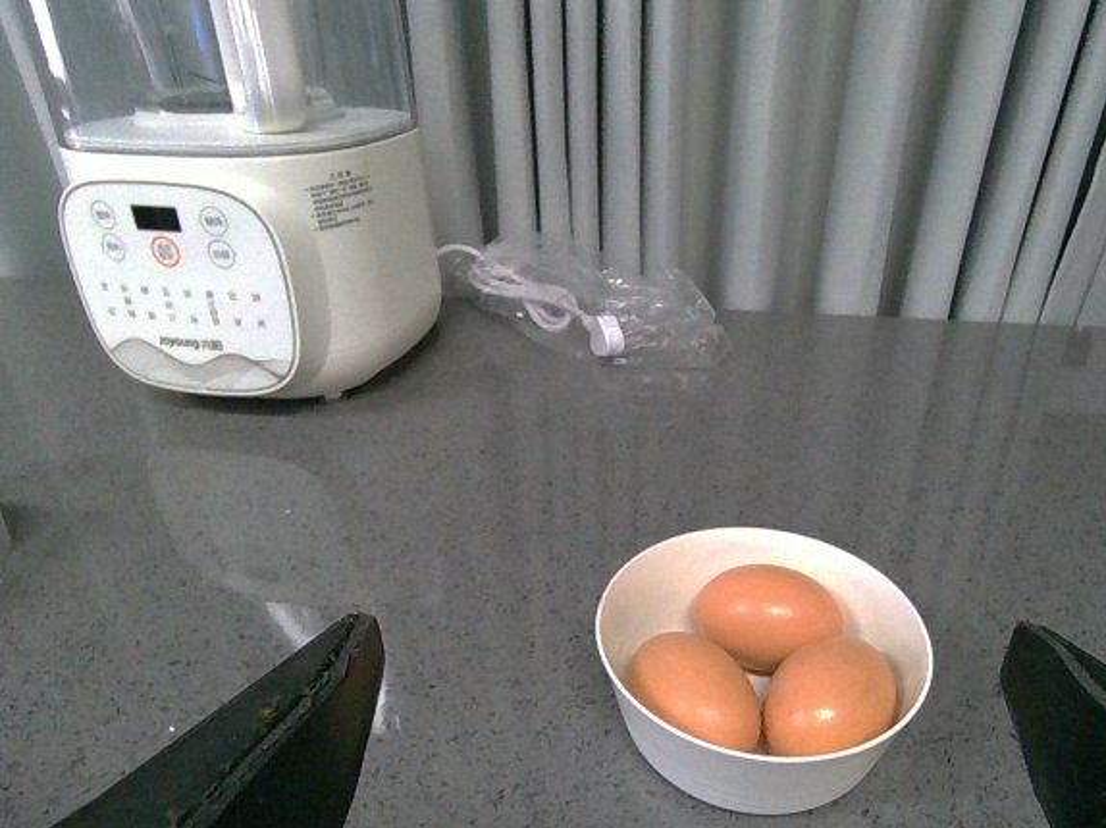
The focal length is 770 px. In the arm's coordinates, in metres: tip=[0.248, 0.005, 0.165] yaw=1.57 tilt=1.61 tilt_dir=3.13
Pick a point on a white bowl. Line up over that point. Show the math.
White bowl: pixel (771, 780)
Going straight down, the gripper lands: below the image
Offset right in the image ≈ 0.037 m
Offset up in the image ≈ 0.085 m
Image right, in the arm's axes = (cos(yaw), sin(yaw)) = (cos(1.57), sin(1.57)) = (0.001, 1.000)
Image up, in the arm's axes = (-sin(yaw), cos(yaw)) = (-1.000, 0.001)
Move = offset right × image right + offset up × image up = 0.037 × (0.001, 1.000) + 0.085 × (-1.000, 0.001) = (-0.085, 0.037) m
Target = tip + move = (0.248, 0.005) + (-0.085, 0.037) = (0.163, 0.042) m
Distance to move = √((-0.085)² + 0.037²) = 0.093 m
Lined up to begin with (within 0.02 m)? 0.093 ≥ 0.02, so no
